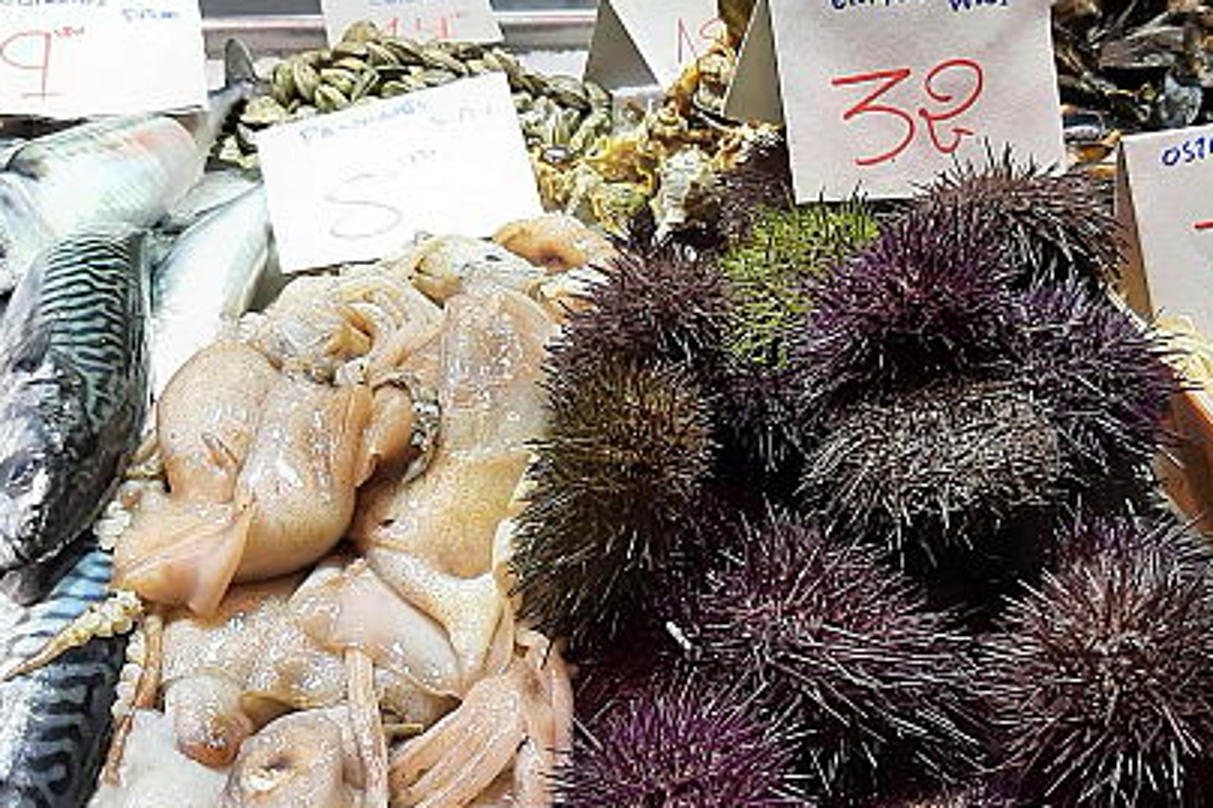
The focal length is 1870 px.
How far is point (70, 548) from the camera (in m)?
0.713
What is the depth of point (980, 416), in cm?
61.1
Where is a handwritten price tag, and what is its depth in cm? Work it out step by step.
Pixel: (899, 76)
Endpoints: (731, 88), (1052, 67)
Apparent span = sqrt((1052 - 731)**2 + (88 - 67)**2) = 322 px
Actual span ~ 13.5 cm
Depth = focal length * actual span / apparent span = 1870 * 13.5 / 322 = 78.4 cm
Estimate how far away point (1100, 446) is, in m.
0.642
